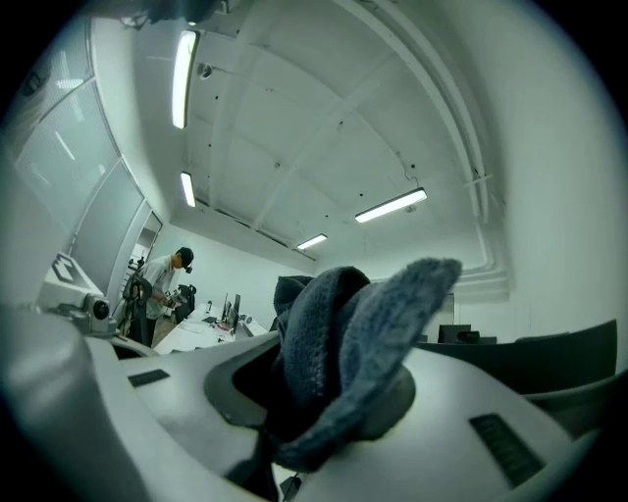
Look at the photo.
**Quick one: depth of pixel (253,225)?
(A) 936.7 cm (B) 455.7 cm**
(B) 455.7 cm

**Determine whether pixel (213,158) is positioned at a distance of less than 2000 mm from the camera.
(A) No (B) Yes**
(A) No

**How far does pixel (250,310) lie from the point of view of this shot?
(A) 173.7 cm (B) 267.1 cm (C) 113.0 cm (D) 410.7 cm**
(D) 410.7 cm

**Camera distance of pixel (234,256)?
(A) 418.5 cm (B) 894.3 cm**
(A) 418.5 cm

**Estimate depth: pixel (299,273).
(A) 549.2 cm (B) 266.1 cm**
(A) 549.2 cm

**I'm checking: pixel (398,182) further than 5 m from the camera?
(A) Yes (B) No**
(B) No

